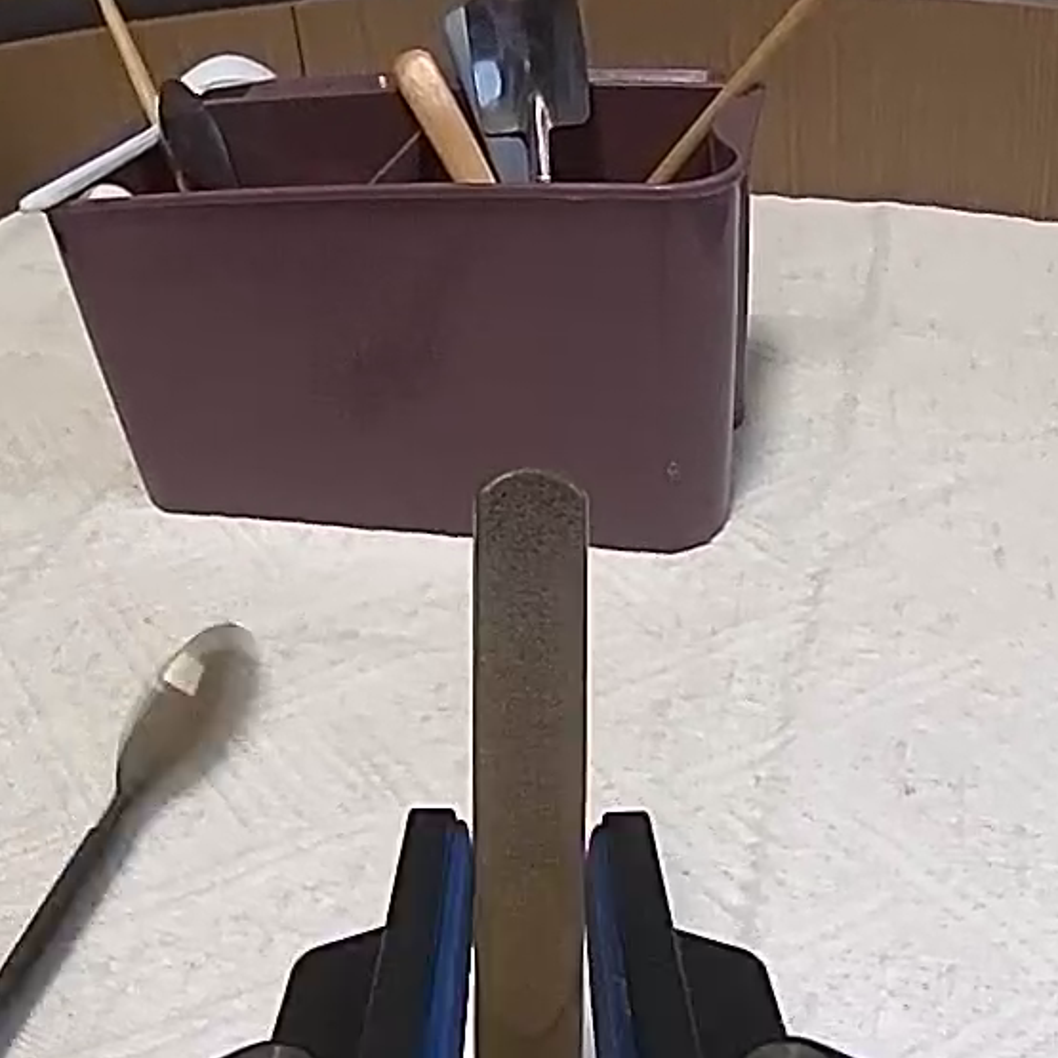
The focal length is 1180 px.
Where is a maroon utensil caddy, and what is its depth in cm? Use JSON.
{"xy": [359, 336], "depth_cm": 29.0}
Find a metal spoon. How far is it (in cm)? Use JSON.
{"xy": [178, 731], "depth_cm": 27.9}
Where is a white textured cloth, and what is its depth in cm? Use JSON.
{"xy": [973, 731], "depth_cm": 25.2}
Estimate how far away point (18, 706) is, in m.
0.290
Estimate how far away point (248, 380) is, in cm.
30.8
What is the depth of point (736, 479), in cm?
33.5
